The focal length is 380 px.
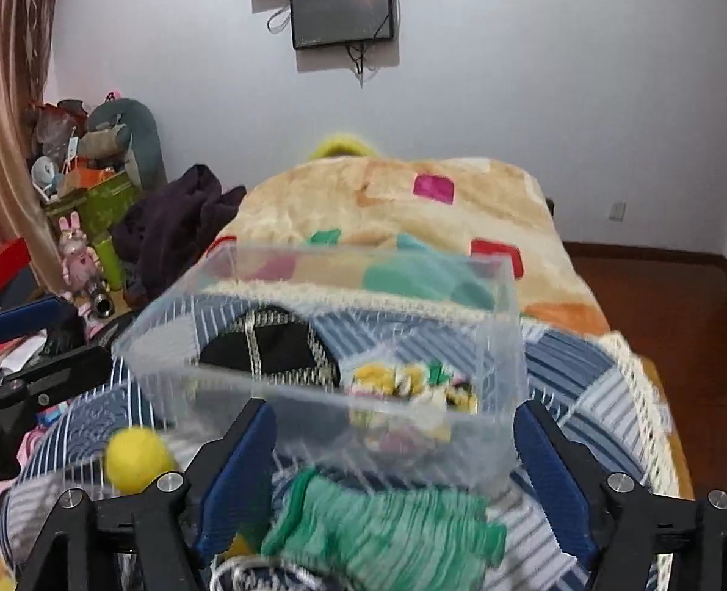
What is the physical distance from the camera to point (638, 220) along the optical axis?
1460 millimetres

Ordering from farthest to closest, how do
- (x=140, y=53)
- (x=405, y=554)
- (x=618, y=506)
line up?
(x=140, y=53) → (x=405, y=554) → (x=618, y=506)

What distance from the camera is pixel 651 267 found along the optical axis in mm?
1523

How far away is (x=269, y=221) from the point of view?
0.742 metres

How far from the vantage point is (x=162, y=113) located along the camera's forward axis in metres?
1.485

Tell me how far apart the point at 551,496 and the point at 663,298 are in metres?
1.785

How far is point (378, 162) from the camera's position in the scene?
2.708 feet

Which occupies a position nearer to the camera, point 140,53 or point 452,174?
point 452,174

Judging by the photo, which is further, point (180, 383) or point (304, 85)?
point (304, 85)

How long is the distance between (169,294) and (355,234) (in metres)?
0.400

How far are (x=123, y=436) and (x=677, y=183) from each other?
6.897ft

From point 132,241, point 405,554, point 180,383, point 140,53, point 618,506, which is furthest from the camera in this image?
point 140,53

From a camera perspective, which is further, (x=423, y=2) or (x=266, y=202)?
(x=423, y=2)

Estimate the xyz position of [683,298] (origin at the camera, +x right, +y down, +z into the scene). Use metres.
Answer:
(1.482, -0.008, 1.291)

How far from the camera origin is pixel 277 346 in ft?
0.830

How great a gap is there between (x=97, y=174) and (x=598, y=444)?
6.022ft

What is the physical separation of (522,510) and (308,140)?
5.205 ft

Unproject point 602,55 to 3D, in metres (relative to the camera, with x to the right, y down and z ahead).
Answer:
(0.950, -1.011, 1.090)

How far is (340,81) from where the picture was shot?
4.451 feet

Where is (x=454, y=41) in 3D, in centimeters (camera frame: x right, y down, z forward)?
(33.0, -99.6, 119.9)

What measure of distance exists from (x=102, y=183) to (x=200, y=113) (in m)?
0.539

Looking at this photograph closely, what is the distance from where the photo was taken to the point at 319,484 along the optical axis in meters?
0.175

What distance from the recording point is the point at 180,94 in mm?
1432
